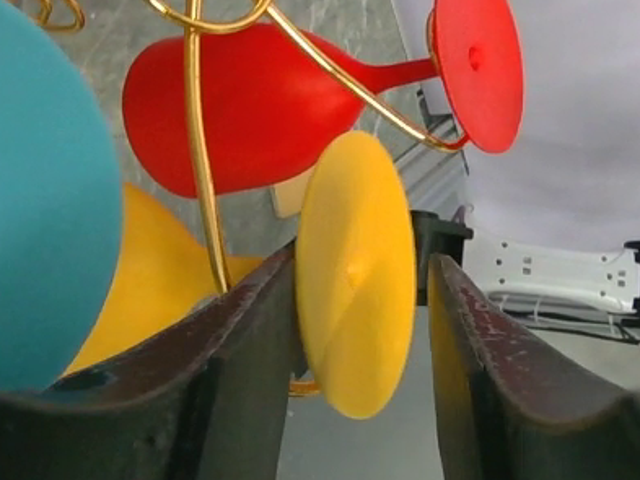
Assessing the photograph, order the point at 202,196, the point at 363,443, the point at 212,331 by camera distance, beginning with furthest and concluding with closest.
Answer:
the point at 363,443, the point at 202,196, the point at 212,331

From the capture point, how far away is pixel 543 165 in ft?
2.67

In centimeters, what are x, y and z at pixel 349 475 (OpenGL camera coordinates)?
(3.3, -24.7, -69.1)

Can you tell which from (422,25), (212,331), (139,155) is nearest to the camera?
(212,331)

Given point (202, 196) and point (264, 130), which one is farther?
point (264, 130)

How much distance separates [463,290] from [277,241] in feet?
1.68

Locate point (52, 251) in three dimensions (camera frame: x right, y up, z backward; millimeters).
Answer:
(-44, -2, -111)

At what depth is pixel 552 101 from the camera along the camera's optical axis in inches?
29.94

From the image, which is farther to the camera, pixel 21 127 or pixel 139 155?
pixel 139 155

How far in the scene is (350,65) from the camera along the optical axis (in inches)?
10.13

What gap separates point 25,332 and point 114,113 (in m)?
0.42

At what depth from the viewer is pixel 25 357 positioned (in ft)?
0.36

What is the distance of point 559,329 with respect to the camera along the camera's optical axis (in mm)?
828

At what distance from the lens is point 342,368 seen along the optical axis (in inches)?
5.81

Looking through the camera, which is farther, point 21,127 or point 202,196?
point 202,196

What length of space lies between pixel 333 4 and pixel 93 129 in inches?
24.24

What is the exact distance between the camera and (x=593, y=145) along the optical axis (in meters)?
0.76

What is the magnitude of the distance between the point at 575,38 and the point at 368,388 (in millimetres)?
676

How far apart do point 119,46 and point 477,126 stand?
360mm

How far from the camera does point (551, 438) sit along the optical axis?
49 mm

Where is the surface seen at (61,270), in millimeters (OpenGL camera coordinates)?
(-43, -5, -113)

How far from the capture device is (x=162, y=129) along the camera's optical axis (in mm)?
295

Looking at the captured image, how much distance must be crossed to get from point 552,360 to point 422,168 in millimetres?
736
